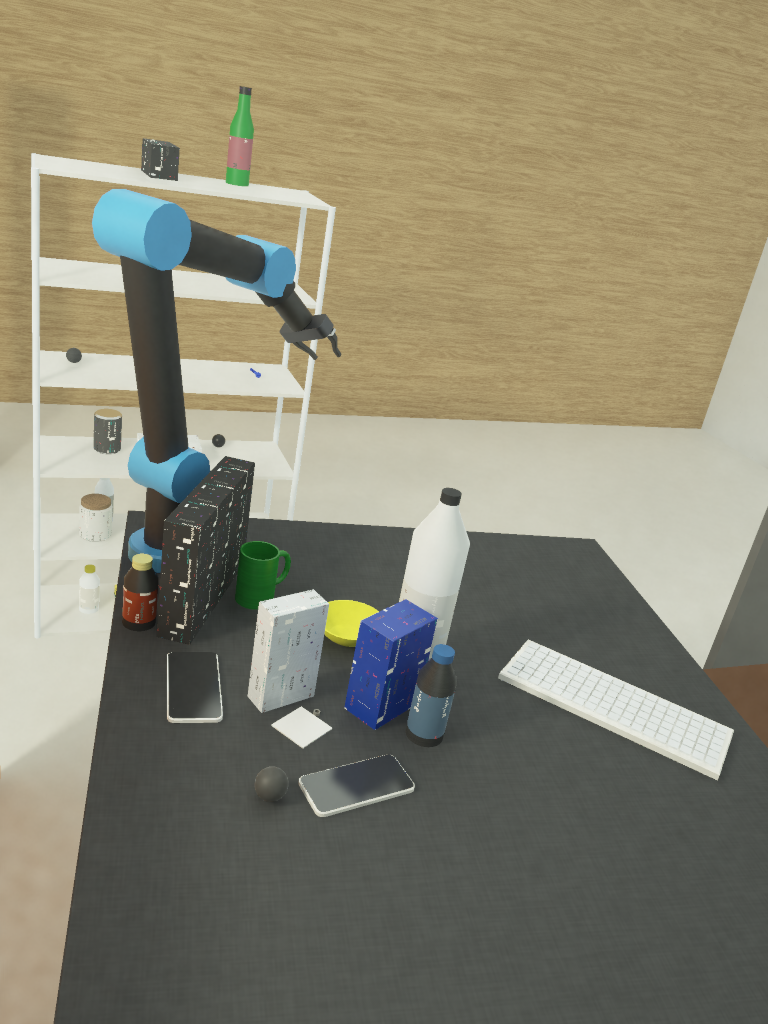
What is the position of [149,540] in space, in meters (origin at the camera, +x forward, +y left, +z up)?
(1.544, 0.416, -0.051)

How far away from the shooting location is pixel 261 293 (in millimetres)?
1662

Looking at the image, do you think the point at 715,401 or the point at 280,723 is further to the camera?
the point at 715,401

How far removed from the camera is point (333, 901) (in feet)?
3.235

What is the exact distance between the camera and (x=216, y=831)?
3.436ft

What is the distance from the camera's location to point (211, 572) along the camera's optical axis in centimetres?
139.9

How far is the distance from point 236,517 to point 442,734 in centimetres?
51.1

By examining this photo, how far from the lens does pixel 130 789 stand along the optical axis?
3.555ft

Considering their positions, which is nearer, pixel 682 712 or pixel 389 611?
pixel 389 611

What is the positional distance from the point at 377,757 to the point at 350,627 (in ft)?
1.050

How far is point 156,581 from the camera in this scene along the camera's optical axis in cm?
136.2

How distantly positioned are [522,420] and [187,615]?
3.798 meters

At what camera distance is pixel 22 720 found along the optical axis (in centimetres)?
215.7

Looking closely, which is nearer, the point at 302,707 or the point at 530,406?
the point at 302,707

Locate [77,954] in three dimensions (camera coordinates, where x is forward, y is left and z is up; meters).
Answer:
(0.878, 0.309, -0.446)

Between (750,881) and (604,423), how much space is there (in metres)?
4.211

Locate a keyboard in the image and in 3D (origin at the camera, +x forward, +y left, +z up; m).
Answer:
[620,708], at (1.384, -0.376, -0.312)

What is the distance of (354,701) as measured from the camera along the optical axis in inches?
50.17

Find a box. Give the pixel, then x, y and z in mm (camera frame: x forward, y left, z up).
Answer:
[389,662], at (1209, -8, -209)
